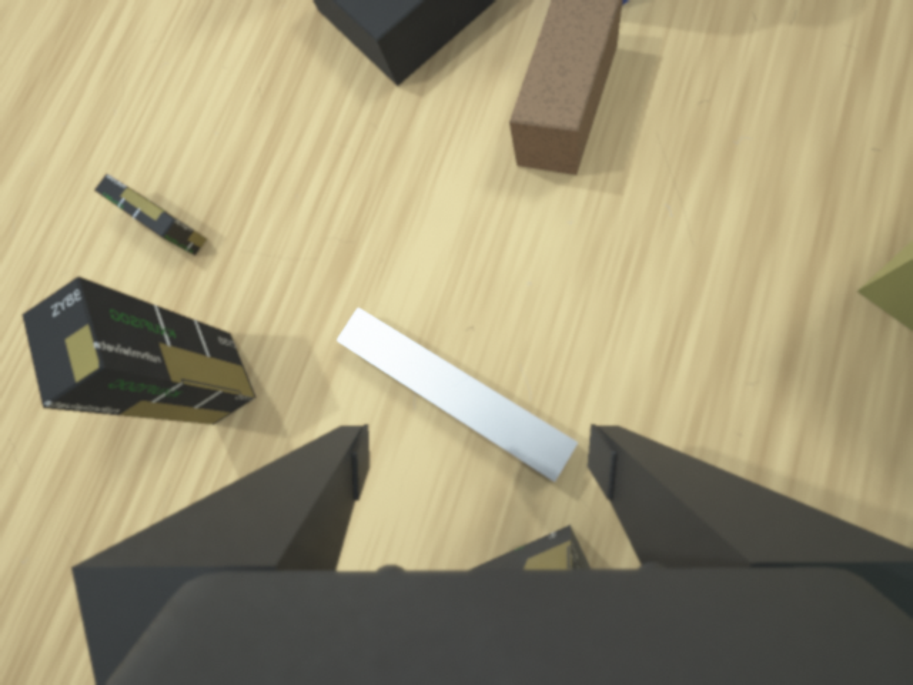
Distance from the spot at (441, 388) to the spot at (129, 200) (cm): 19.8
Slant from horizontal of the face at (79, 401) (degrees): 90
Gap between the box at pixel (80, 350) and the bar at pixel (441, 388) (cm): 5.3
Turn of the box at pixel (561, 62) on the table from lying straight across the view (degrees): 71
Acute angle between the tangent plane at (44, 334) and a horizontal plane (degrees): 0
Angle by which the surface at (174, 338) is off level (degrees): 90
